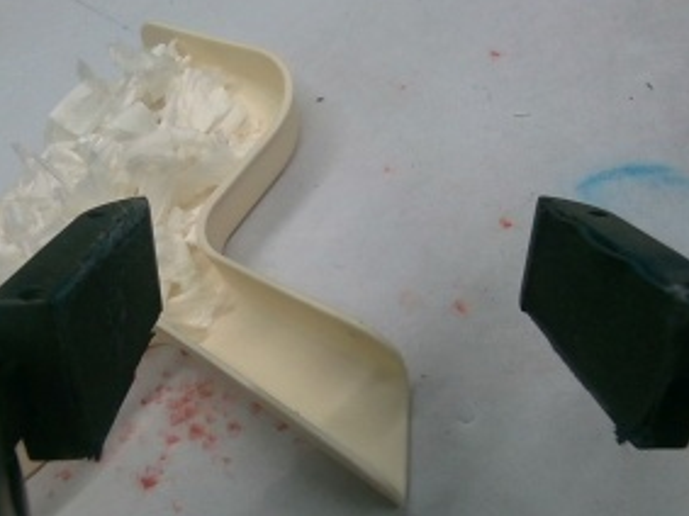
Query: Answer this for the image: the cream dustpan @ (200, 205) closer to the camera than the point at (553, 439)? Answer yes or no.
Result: No
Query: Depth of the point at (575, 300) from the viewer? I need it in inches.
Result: It's 3.7 inches away.
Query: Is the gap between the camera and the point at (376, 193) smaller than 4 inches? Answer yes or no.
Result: No
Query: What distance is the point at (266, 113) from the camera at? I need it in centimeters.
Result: Looks like 18.9 centimeters.
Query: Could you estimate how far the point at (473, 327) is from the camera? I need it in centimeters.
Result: Approximately 13.9 centimeters.
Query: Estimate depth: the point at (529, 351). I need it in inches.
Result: About 5.2 inches from the camera.
